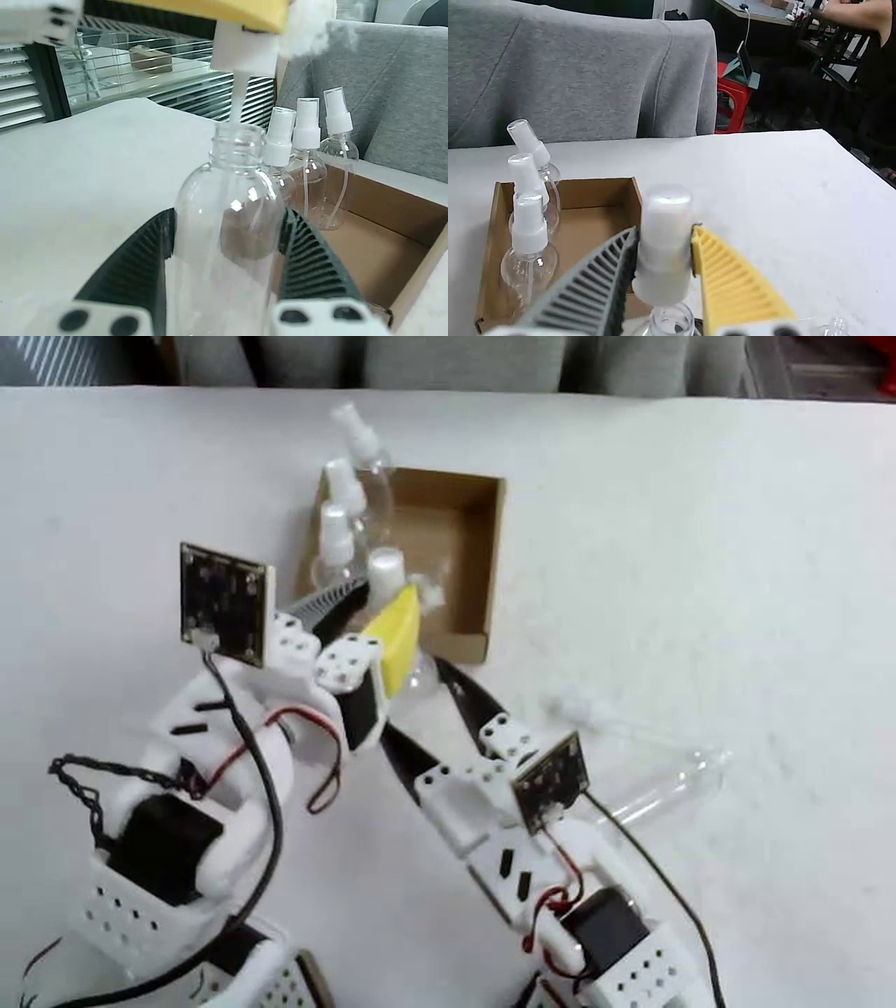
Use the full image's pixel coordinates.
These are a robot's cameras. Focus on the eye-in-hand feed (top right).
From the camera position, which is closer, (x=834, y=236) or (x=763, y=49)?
(x=834, y=236)

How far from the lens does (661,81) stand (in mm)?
527

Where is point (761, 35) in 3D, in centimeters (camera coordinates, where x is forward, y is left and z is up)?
(236.4, -67.5, 99.3)

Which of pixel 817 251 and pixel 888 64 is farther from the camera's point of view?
pixel 888 64

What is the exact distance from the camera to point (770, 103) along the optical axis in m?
2.326

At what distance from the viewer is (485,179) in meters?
0.428

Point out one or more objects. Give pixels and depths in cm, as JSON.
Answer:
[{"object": "box", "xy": [588, 211], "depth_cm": 41.5}]

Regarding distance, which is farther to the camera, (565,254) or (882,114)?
(882,114)

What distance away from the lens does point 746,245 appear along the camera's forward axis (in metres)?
0.428

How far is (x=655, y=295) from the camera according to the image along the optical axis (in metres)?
0.127

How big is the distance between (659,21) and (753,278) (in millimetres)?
469

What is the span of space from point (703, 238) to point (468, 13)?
0.420 m

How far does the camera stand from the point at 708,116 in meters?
0.615

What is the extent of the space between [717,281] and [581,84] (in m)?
0.424

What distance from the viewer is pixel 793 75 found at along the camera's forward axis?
2062mm

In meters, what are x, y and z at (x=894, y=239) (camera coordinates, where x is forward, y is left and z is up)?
(0.509, -0.359, -0.114)

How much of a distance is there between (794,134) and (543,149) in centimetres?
60.8

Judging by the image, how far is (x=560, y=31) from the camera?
40.8 centimetres
